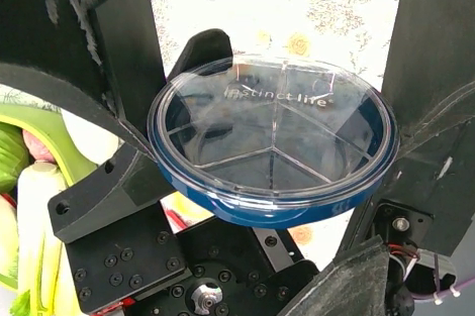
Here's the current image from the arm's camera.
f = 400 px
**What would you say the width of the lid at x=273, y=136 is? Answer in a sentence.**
I'd estimate 6.8 centimeters.

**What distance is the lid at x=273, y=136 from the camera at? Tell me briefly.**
About 11.0 centimeters from the camera.

